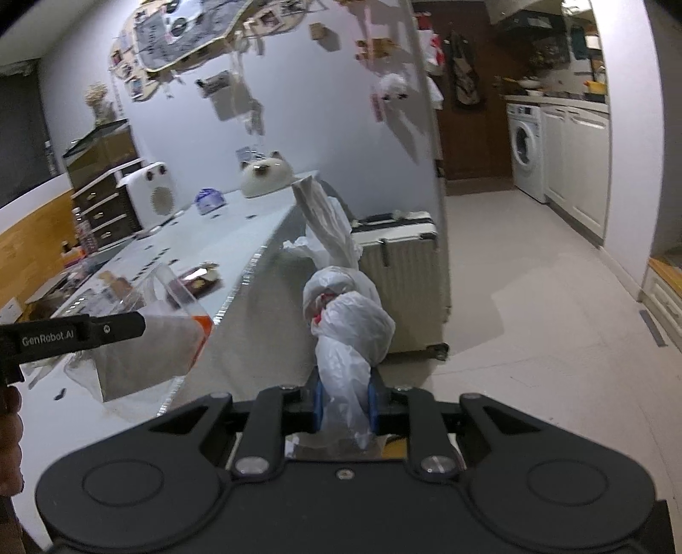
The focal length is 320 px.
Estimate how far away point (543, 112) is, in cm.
173.1
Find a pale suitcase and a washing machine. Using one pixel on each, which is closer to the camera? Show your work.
Pale suitcase: pixel (401, 258), depth ≈ 99.2 cm
Washing machine: pixel (524, 118), depth ≈ 204.1 cm
Depths: 99.2 < 204.1
Closer: pale suitcase
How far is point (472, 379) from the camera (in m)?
1.103
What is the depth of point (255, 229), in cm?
66.4
